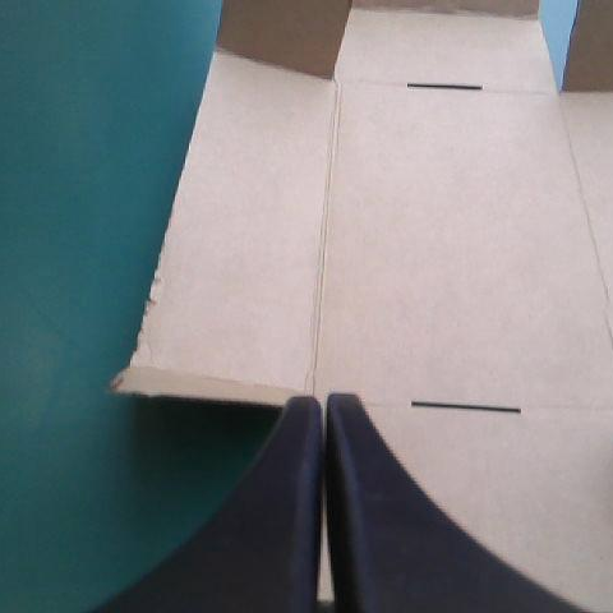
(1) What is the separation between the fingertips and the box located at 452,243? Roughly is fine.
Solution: 29 centimeters
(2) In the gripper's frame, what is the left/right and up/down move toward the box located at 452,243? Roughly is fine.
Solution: 8 centimeters to the right, 5 centimeters down
